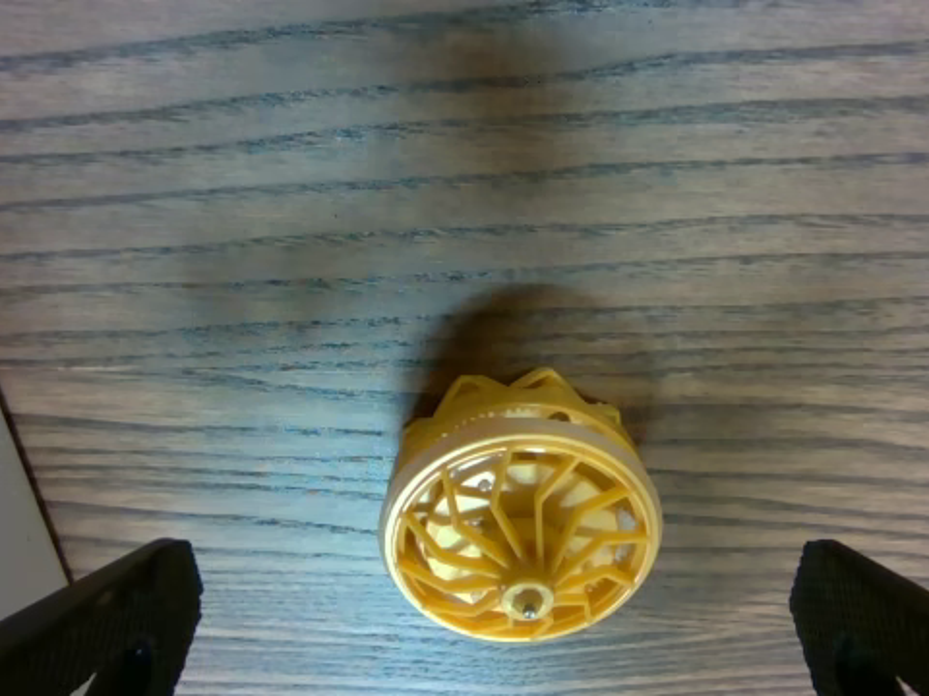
Where is the small yellow toy left-right relative to the gripper fingers, and how far? Should be 0.6 cm to the right.
